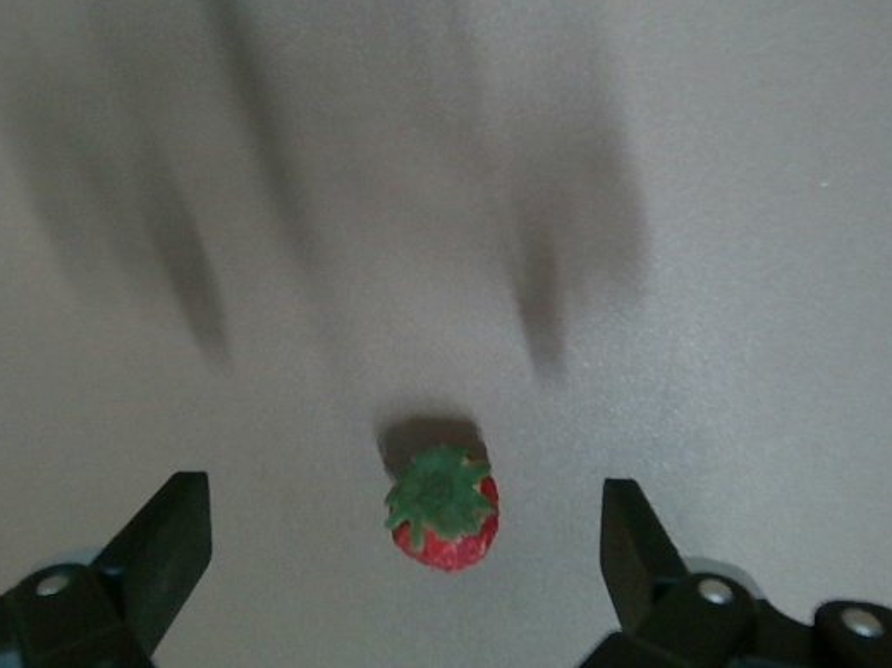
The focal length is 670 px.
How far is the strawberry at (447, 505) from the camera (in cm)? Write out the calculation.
Real span ~ 3.2 cm
Endpoints: (415, 559), (475, 459)
Span in the image = sqrt((475 - 415)**2 + (559 - 459)**2) = 117 px
Distance = focal length * real span / span in the image = 670 * 3.2 / 117 = 18.3 cm
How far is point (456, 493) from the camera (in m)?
0.187
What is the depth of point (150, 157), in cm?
17.4
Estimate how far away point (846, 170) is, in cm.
16.4
